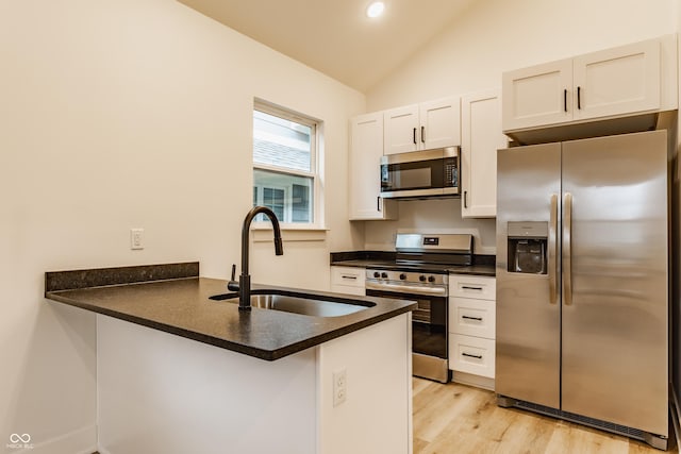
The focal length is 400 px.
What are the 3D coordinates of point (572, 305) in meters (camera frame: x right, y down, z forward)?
(1.40, 0.47, 2.44)

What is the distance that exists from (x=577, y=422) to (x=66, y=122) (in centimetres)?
333

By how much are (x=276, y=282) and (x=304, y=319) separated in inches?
73.5

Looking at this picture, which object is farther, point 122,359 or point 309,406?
point 122,359

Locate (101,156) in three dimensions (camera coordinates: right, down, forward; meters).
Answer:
(-1.27, -0.37, 2.16)

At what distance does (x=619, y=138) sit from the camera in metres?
2.30

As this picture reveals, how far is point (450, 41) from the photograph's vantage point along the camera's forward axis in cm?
365

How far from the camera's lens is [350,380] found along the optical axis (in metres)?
1.34

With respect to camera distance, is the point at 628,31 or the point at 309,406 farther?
the point at 628,31

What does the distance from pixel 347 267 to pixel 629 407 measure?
2.16 metres

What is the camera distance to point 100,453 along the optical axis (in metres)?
2.12

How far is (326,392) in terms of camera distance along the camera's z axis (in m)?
1.22

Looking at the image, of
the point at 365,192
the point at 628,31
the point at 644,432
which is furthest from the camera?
the point at 365,192

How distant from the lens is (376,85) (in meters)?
4.09

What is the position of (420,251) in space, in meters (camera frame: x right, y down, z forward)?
(0.73, 0.22, 3.69)

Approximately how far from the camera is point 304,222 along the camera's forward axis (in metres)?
3.58

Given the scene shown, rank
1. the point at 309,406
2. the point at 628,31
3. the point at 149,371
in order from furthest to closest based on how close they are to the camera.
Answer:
the point at 628,31 > the point at 149,371 > the point at 309,406

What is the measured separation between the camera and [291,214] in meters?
3.45

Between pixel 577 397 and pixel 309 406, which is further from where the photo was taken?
pixel 577 397

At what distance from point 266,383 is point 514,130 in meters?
2.34

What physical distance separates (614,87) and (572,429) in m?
2.06

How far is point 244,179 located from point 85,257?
45.2 inches

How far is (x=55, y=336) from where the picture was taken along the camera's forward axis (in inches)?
80.0
